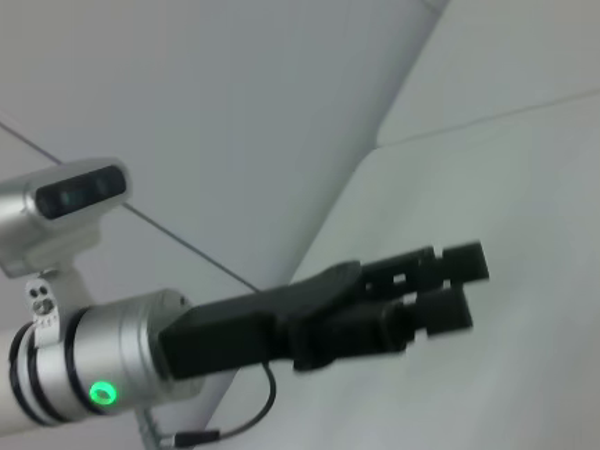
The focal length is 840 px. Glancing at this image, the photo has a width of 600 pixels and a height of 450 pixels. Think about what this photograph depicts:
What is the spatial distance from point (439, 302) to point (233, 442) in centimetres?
44.6

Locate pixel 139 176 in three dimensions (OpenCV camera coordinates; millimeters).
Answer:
(-163, -49, 851)

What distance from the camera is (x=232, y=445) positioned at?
2.565 feet

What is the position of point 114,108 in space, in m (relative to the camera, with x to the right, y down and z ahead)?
(-0.185, -0.116, 0.839)

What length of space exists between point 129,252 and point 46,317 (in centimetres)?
39.6

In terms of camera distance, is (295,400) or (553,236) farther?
(295,400)

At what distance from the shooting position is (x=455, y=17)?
0.93 metres

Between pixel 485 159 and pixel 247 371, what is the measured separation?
33.4cm

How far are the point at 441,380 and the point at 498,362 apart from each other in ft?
0.17

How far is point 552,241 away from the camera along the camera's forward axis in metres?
0.55

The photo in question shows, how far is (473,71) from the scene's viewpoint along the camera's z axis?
805 mm

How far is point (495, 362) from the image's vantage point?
52.3 centimetres

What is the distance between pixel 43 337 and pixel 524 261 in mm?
308

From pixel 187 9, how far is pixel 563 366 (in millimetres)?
562

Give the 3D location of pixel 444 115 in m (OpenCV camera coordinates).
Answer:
(0.137, -0.104, 0.805)

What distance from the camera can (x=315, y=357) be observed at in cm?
40.7

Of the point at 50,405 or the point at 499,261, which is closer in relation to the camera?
the point at 50,405

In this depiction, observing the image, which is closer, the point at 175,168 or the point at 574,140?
the point at 574,140

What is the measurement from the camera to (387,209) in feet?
2.60

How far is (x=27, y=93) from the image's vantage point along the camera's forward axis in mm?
805

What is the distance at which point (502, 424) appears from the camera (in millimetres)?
485

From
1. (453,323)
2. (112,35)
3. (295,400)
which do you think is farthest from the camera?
(112,35)

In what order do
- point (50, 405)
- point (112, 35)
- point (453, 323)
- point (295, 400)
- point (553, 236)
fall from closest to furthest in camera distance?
1. point (453, 323)
2. point (50, 405)
3. point (553, 236)
4. point (295, 400)
5. point (112, 35)
